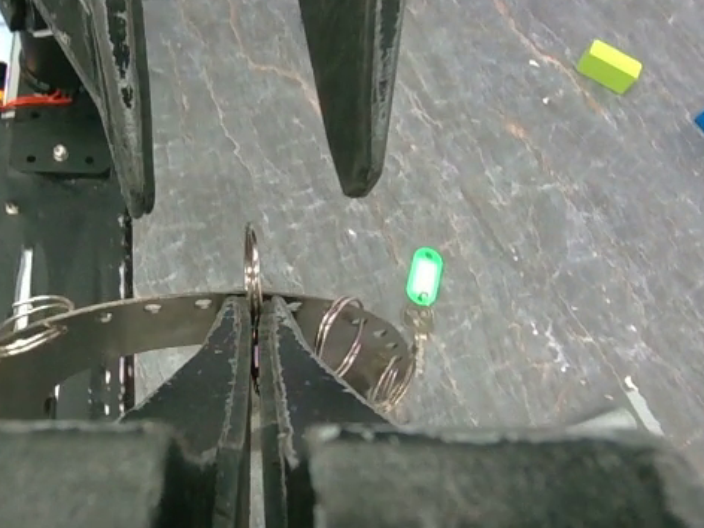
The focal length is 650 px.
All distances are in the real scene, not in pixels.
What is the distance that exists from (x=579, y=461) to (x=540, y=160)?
1.876ft

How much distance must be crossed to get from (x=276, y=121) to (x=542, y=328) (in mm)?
257

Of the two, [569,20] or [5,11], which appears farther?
[569,20]

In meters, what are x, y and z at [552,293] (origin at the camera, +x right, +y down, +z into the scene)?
(0.149, 0.021, 0.514)

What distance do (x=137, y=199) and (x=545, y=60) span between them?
597 millimetres

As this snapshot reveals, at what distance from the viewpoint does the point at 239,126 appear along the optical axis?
502mm

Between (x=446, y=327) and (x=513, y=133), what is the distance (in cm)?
20.9

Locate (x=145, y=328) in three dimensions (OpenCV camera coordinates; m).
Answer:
(-0.052, 0.016, 0.158)

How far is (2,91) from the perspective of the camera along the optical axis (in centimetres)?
45.1

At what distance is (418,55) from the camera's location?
59.9cm

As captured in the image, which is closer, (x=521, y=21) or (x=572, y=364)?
(x=572, y=364)

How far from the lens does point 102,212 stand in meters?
0.429

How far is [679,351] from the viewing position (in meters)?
0.524

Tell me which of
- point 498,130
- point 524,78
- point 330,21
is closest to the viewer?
point 330,21

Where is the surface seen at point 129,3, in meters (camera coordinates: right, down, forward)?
(-0.041, -0.047, 0.111)

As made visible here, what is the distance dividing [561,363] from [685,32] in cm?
45.8

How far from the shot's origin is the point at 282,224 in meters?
0.471

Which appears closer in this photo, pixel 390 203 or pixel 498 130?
pixel 390 203

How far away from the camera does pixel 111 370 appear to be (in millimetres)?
385

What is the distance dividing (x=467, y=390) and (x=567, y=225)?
18.0 cm

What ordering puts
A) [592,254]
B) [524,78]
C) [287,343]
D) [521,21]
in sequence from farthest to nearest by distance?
[521,21] → [524,78] → [592,254] → [287,343]

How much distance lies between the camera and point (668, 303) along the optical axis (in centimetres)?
54.3

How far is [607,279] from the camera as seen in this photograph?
536 mm
